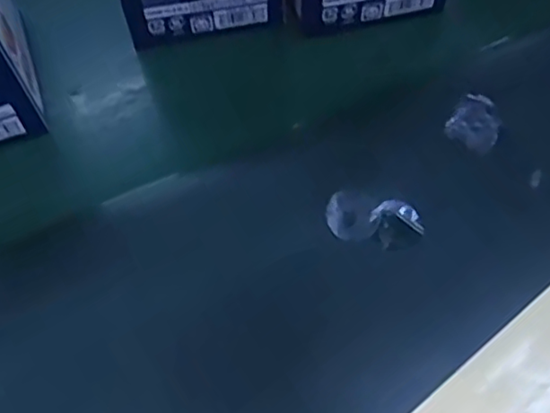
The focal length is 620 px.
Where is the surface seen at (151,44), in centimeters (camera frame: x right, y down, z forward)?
(-6.6, -8.6, 33.0)

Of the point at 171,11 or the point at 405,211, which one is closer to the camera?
the point at 405,211

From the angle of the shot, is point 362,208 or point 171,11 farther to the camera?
point 171,11

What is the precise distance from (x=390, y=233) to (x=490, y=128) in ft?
0.25

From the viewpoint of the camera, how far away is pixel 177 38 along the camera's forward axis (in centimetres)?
32.7

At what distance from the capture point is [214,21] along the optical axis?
32.3cm

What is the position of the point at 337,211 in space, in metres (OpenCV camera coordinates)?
(0.028, 0.002, 0.279)

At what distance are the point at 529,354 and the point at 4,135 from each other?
25.5cm

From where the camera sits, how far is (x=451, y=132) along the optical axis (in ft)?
0.97

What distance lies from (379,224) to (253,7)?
0.431 ft

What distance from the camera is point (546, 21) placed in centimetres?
49.6

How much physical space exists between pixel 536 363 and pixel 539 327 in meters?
0.41

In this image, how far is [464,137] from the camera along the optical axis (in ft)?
0.97

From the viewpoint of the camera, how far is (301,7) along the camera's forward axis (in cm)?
31.8

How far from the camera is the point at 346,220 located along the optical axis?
278mm

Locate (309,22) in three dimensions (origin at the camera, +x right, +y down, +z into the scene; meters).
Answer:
(0.018, -0.097, 0.325)

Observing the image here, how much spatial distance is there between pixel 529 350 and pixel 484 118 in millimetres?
111

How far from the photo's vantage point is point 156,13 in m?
0.31

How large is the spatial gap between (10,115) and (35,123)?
0.048ft

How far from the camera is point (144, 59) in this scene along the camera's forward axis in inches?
13.36
